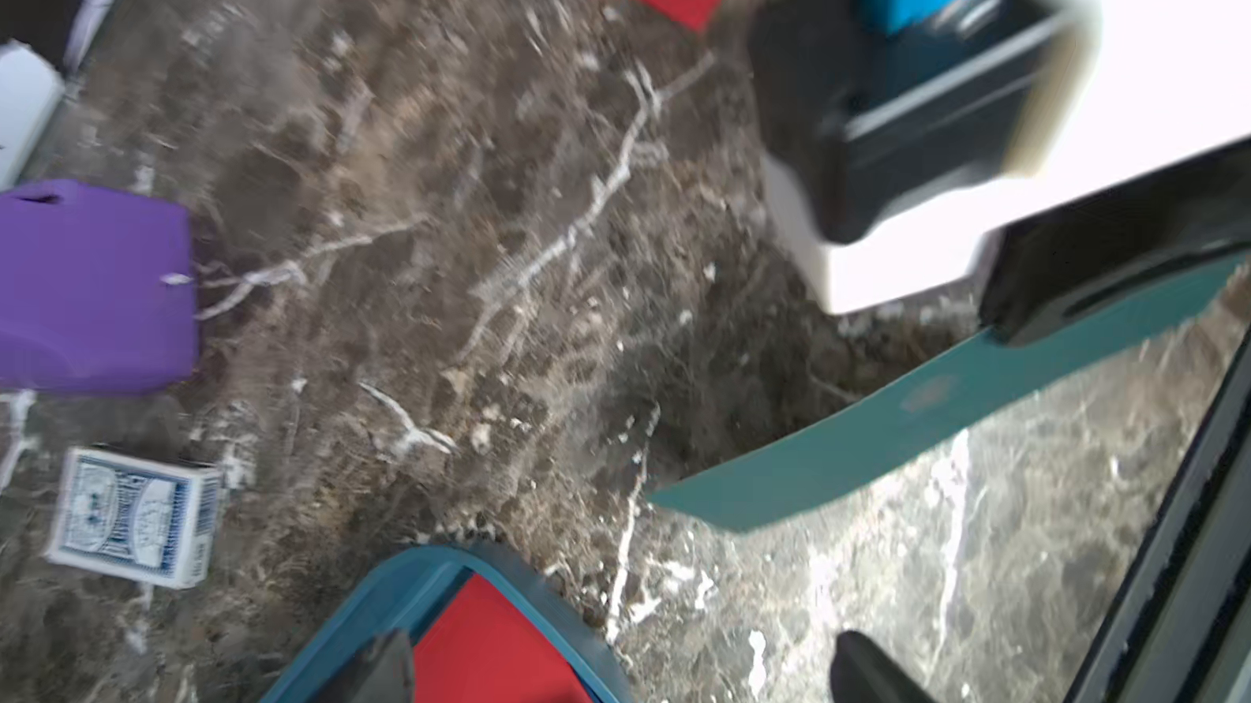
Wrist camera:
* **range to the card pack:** 0.318 m
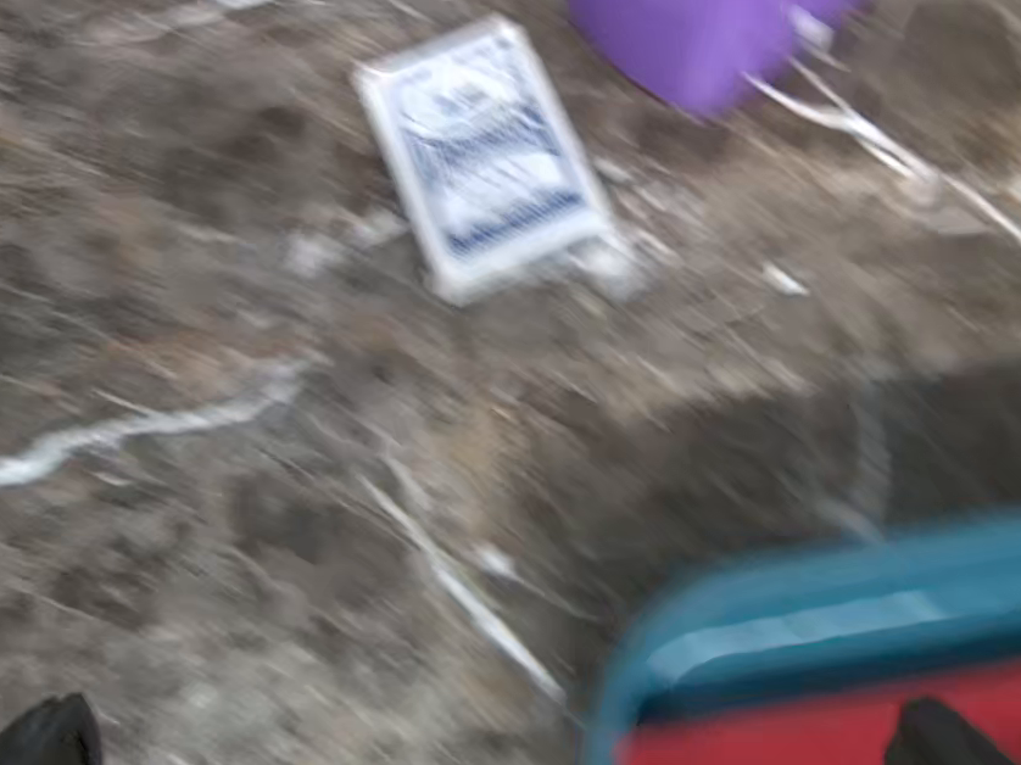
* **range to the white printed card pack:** 0.310 m
